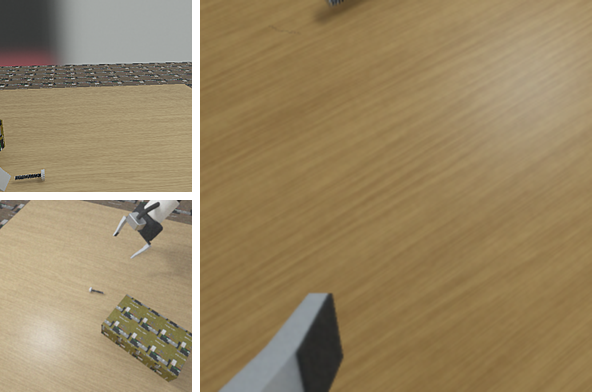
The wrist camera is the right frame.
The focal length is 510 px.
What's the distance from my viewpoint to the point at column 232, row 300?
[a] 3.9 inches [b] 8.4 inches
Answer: [b] 8.4 inches
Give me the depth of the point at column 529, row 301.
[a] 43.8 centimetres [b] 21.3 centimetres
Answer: [b] 21.3 centimetres
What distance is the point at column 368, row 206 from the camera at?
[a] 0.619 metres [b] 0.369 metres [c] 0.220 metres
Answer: [c] 0.220 metres
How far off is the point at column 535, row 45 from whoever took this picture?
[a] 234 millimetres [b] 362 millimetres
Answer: [a] 234 millimetres
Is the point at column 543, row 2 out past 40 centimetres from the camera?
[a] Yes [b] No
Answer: [b] No
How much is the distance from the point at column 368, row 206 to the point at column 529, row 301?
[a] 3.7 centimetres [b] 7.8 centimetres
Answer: [b] 7.8 centimetres
